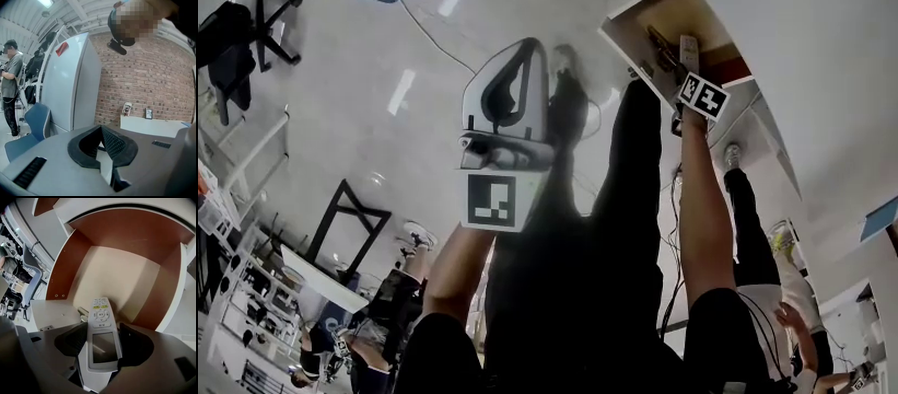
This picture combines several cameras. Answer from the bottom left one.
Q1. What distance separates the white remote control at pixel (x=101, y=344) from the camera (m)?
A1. approx. 0.067 m

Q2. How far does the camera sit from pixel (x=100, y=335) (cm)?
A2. approx. 7.5 cm

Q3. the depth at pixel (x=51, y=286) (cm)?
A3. approx. 17.0 cm

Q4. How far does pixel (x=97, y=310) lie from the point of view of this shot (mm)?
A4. approx. 106 mm

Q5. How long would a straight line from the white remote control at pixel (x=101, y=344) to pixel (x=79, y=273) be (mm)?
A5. approx. 221 mm

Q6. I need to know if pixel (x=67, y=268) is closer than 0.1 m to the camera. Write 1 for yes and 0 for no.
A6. 0

